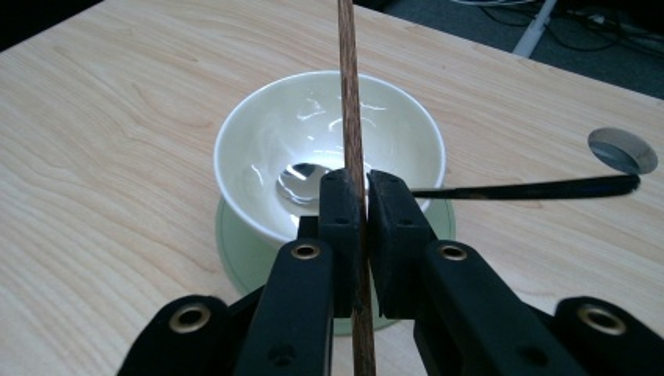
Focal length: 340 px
please estimate depth for point (406, 359)
(Unit: mm) Answer in a sentence. I'd estimate 184 millimeters.
please estimate depth for point (279, 174)
(Unit: mm) Answer in a sentence. I'd estimate 231 millimeters.
please estimate depth for point (226, 281)
(Unit: mm) Answer in a sentence. I'd estimate 209 millimeters.
